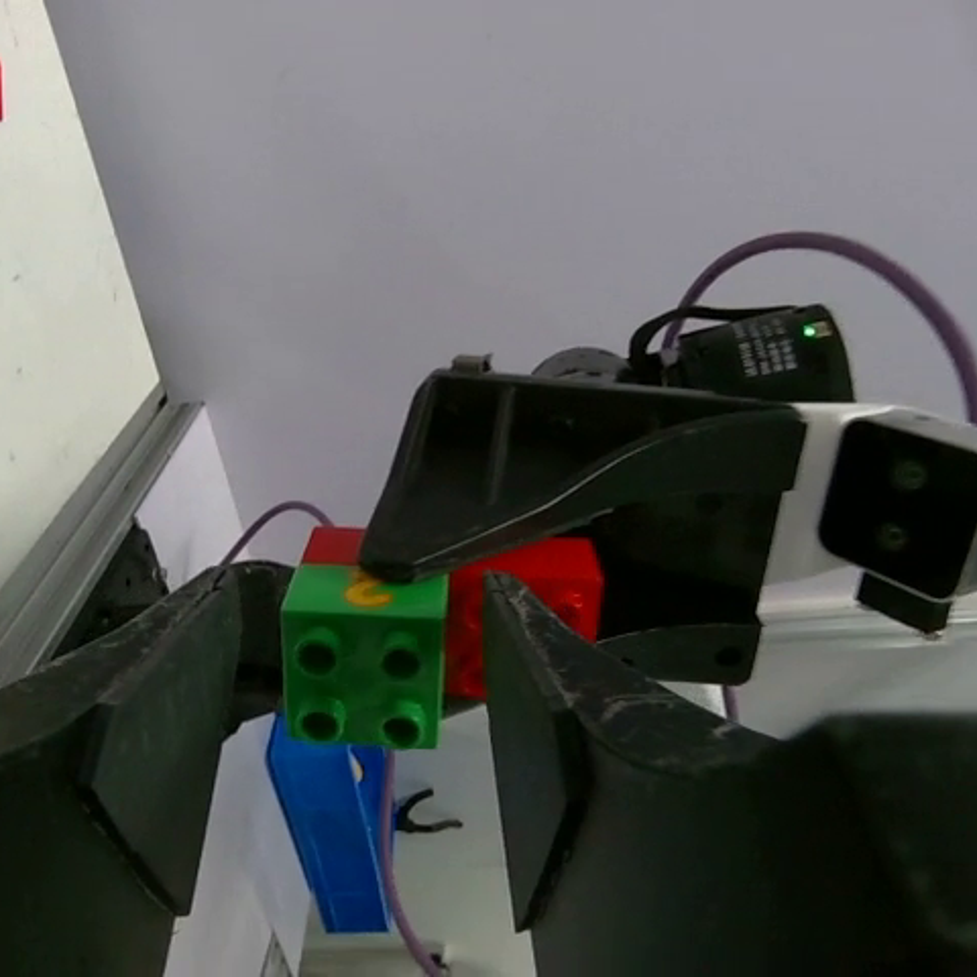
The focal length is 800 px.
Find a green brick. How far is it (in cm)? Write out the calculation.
Location: (363, 660)
Edge pixels: (357, 744), (365, 579)
Size in the image = √((365 − 357)² + (744 − 579)²) = 165 px
Physical size ≈ 3.4 cm
Depth = focal length × physical size / size in the image = 800 × 3.4 / 165 = 16.5 cm
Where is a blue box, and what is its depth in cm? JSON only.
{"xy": [326, 784], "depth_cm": 85.6}
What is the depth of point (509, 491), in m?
0.187
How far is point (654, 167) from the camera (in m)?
0.591
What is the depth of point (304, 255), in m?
0.650
